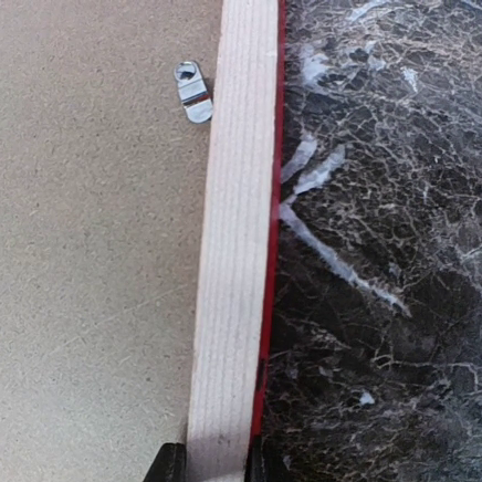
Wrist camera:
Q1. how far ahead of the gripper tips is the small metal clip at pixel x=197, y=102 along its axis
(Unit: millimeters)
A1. Approximately 50mm

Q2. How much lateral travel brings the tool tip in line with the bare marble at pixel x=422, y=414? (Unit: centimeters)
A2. 5.8cm right

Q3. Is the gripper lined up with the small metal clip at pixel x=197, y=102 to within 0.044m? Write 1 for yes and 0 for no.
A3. 0

